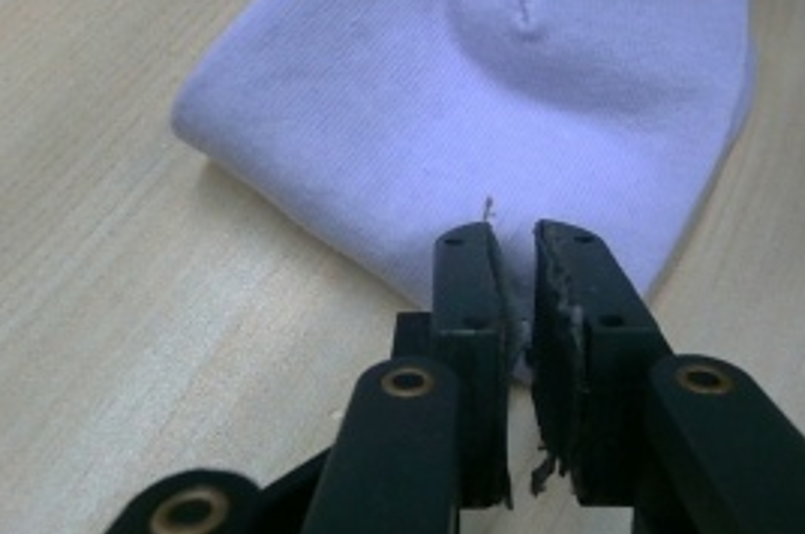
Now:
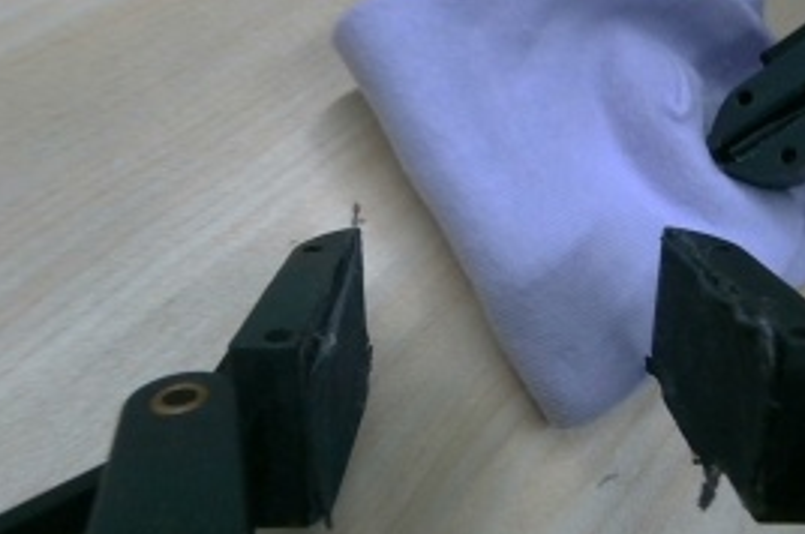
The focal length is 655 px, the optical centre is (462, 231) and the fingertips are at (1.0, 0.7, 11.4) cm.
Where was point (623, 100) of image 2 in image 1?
[480, 44]
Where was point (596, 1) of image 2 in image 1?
out of view
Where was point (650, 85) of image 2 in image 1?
[495, 17]
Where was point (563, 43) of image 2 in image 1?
[404, 14]
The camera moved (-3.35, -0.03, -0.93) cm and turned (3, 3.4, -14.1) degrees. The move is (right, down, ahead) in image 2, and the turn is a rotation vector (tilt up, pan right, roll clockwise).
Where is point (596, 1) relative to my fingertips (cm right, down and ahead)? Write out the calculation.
Match in image 1: out of view, so can't triangulate
Estimated depth: about 13.0 cm
Right of the camera = (x - centre x) * depth / focal length = (596 - 462) * 13.0 / 655 = 2.7 cm
Down from the camera = (y - centre y) * depth / focal length = (1 - 231) * 13.0 / 655 = -4.6 cm
Offset = (right, down, depth) - fingertips = (2.7, -4.6, 13.0) - (1.0, 0.7, 11.4) = (1.7, -5.3, 1.6) cm
Between the fingers? no
